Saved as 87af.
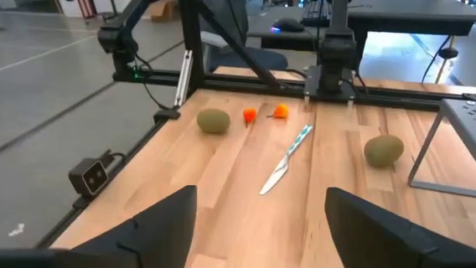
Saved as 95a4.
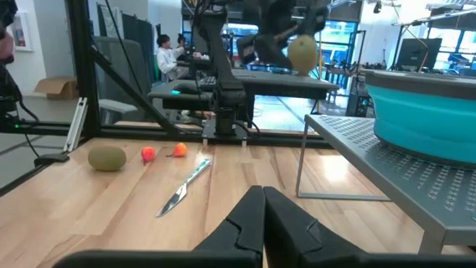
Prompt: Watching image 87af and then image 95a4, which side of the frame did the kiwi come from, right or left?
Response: Right

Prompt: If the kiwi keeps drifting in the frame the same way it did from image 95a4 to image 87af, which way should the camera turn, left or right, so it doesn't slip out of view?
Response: Right

